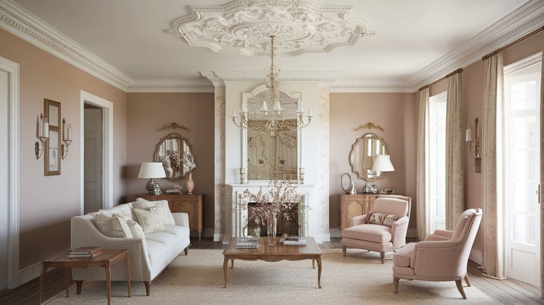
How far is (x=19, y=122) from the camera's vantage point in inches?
176

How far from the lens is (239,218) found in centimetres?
701

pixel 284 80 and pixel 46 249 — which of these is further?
pixel 284 80

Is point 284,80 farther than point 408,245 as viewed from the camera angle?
Yes

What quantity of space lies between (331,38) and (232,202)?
350 centimetres

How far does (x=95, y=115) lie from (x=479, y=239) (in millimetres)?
6868

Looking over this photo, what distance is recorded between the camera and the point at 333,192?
783 cm

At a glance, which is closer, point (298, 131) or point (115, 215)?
point (115, 215)

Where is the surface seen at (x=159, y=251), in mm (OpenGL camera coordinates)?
(-1349, -1190, -4504)

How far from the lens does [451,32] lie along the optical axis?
5.00m

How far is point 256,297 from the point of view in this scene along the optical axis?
418 centimetres

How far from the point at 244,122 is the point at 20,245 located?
3.30m

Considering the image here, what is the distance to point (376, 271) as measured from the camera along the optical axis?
17.1 feet

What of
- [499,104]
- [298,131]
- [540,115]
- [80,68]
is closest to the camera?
[540,115]

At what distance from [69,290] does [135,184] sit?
3.72 m

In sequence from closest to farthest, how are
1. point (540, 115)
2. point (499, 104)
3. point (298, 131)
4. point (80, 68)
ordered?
point (540, 115) → point (499, 104) → point (80, 68) → point (298, 131)

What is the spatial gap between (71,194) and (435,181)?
637cm

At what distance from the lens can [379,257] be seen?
592 cm

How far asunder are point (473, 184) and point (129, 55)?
564 centimetres

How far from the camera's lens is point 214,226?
754 centimetres

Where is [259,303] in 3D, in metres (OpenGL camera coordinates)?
(-0.13, -1.61, -3.99)

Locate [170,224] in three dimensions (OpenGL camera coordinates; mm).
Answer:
(-1586, -1121, -5855)

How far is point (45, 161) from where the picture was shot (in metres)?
4.98
